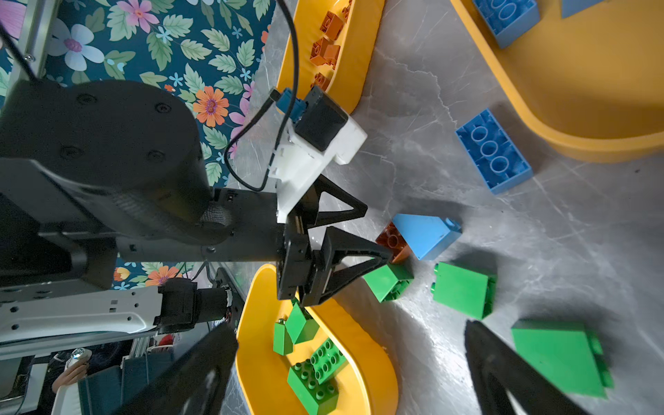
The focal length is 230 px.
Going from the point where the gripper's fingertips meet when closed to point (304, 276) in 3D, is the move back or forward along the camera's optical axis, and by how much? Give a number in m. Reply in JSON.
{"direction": "forward", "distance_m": 0.084}

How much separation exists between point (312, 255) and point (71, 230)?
0.14 m

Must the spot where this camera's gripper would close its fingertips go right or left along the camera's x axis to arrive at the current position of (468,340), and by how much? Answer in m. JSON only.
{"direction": "right", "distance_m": 0.048}

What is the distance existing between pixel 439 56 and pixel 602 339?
10.90 inches

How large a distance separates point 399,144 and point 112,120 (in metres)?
0.25

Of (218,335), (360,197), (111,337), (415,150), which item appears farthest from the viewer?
(111,337)

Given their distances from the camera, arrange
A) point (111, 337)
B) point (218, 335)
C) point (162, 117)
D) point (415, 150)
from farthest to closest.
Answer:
point (111, 337) > point (415, 150) > point (162, 117) > point (218, 335)

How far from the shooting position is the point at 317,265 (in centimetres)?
17.3

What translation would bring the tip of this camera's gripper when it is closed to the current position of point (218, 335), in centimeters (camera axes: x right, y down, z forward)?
(-4.4, -0.6, -1.2)

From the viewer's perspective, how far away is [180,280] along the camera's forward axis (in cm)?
45.7

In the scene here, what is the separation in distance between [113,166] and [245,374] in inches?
13.58

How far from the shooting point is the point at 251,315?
1.190ft

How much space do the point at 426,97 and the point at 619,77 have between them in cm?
15.1

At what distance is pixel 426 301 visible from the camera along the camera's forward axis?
235 millimetres

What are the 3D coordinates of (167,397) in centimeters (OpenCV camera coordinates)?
(-4.6, 4.7, 6.0)

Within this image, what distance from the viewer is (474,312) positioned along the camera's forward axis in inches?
6.99

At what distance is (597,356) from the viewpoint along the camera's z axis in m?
0.14

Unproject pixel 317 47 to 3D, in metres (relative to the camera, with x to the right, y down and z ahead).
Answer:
(-0.050, -0.251, 0.408)

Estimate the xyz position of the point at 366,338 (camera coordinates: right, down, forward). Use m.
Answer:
(0.022, 0.145, 0.261)

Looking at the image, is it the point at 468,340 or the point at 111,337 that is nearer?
the point at 468,340

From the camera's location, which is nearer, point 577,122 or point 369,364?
point 577,122

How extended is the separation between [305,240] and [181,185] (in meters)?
0.08

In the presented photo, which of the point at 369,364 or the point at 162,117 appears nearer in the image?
the point at 162,117

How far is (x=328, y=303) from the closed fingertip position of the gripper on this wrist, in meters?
0.22

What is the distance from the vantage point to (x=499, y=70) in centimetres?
16.1

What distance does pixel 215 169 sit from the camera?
73.7 centimetres

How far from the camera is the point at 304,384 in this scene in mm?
285
